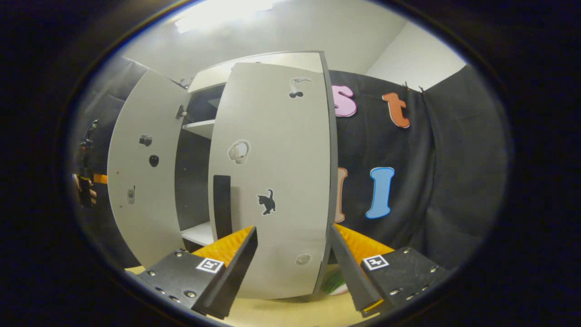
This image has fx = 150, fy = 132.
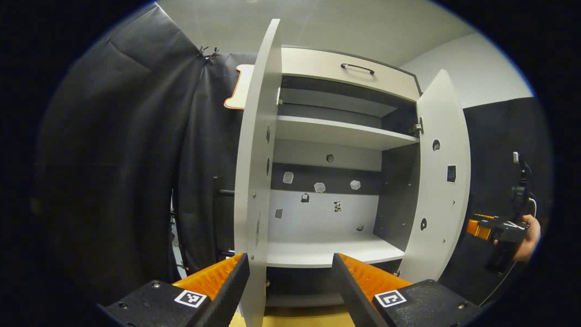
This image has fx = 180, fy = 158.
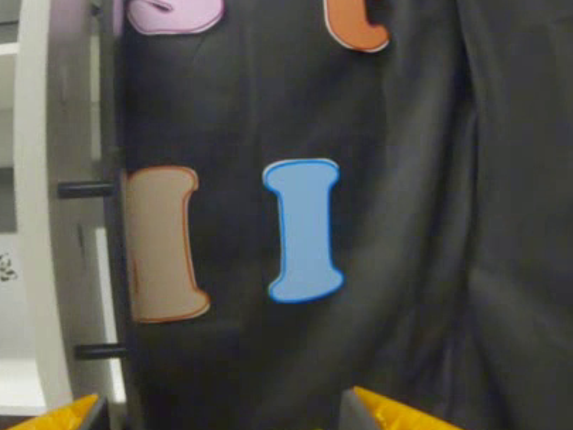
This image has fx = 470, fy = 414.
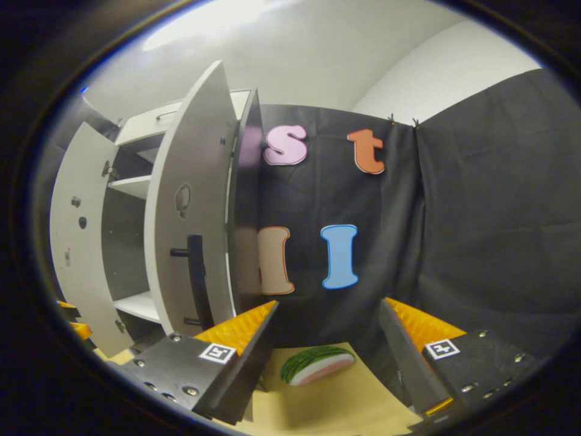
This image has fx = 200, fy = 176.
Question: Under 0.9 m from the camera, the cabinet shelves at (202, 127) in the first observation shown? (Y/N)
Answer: Y

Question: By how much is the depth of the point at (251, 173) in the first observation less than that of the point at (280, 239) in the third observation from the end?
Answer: 0.306 m

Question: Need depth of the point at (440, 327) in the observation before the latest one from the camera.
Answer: 1.004 m

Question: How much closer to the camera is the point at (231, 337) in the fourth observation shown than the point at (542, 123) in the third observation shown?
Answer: 0.746 m

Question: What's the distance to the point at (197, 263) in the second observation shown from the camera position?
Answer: 0.655 m

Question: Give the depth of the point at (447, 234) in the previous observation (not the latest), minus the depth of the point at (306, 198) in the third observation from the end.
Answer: 0.318 m

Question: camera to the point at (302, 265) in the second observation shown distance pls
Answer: 0.408 m

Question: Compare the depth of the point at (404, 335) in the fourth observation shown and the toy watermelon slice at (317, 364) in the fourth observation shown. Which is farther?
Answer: The toy watermelon slice at (317, 364) in the fourth observation shown

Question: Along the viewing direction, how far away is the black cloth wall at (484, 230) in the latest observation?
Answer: 0.448 m

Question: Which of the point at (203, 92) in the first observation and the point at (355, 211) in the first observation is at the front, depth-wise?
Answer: The point at (203, 92) in the first observation

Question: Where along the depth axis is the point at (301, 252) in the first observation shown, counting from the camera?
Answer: 0.292 m

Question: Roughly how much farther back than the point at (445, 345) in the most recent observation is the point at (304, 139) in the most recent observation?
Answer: 0.771 m

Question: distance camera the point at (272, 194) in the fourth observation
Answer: 0.784 m

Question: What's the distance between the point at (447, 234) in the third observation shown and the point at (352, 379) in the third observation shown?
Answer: 0.424 m

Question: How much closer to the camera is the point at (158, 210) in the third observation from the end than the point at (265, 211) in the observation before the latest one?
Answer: 0.338 m

